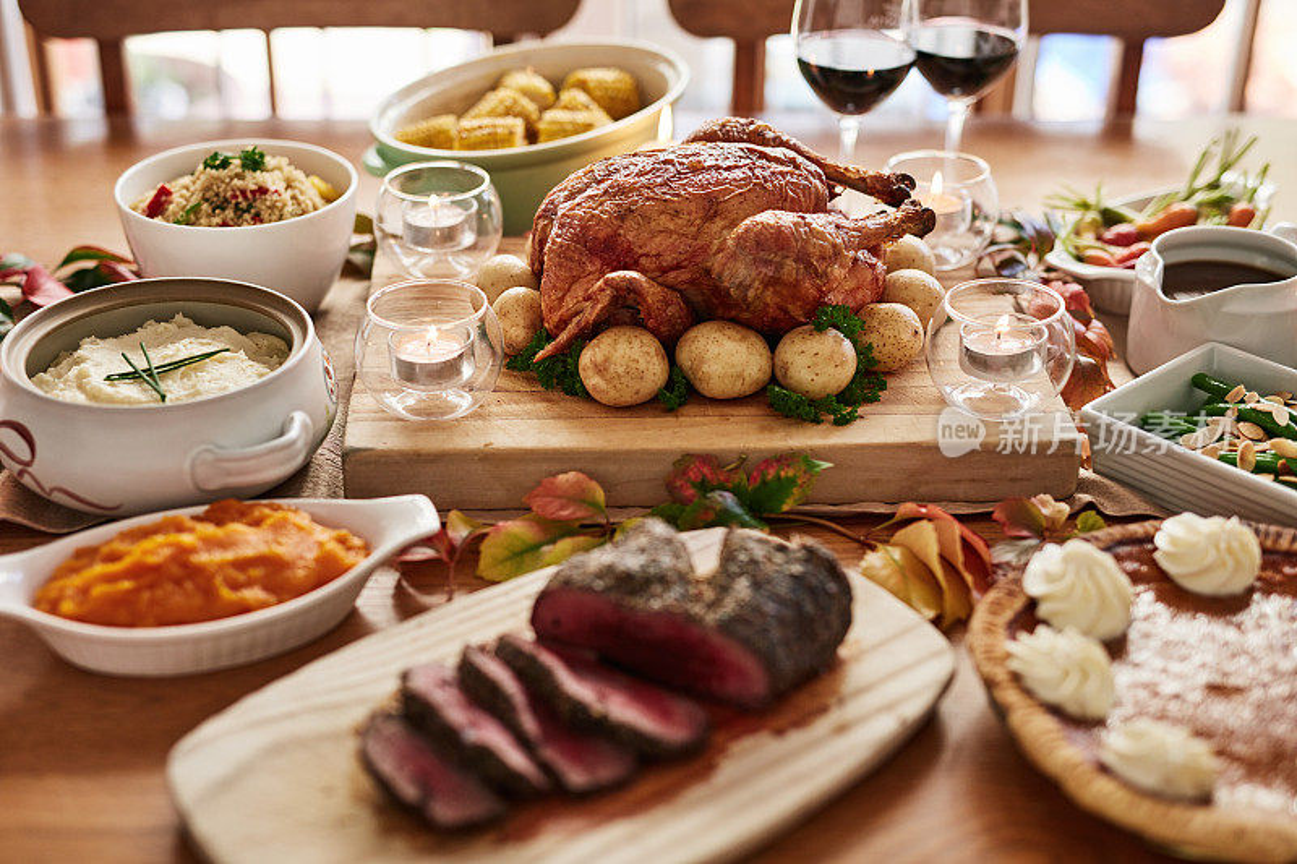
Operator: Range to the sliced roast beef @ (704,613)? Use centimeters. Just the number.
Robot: 85.0
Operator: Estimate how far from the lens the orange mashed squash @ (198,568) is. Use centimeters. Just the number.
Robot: 90.8
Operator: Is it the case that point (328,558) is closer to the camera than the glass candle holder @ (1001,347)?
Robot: yes
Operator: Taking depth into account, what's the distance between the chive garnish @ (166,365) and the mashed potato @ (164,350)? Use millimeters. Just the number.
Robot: 22
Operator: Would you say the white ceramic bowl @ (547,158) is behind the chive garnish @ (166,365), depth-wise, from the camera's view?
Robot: yes
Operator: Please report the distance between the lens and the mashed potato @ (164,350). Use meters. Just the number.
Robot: 1.034
